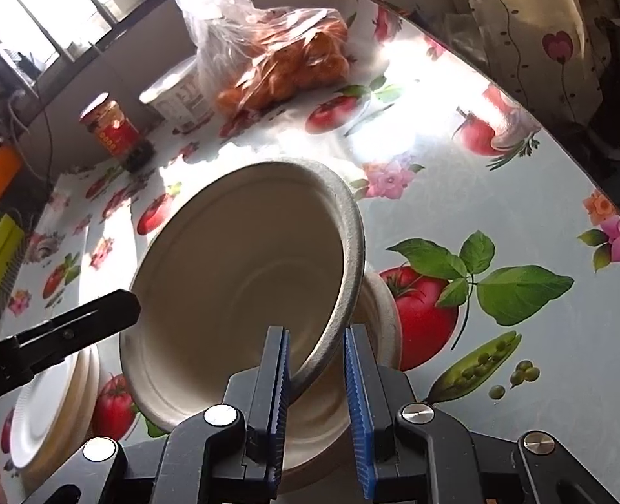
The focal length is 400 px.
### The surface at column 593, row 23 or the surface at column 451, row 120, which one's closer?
the surface at column 451, row 120

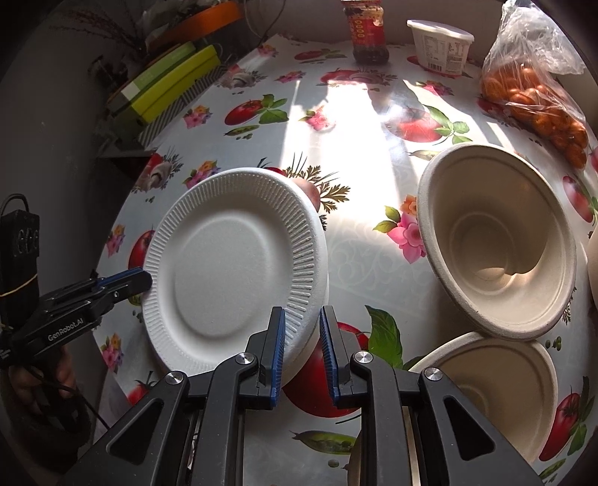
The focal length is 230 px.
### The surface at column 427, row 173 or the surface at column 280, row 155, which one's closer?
the surface at column 427, row 173

